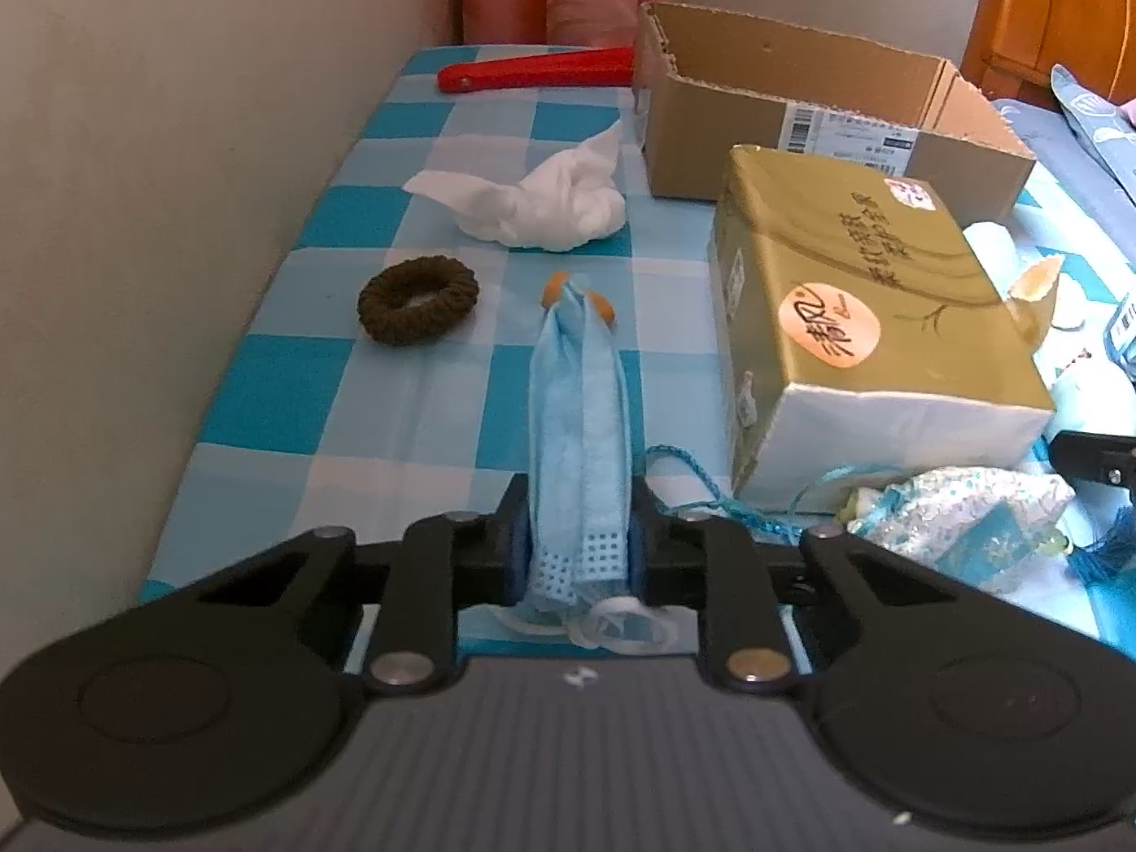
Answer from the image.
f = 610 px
The real width of the brown scrunchie is roughly 47 millimeters.
Measured from the camera, the farther of the cardboard box at x=873, y=355 and the white tissue at x=566, y=204 is the white tissue.
Along the camera's viewing axis, the brown scrunchie is 217 millimeters out.
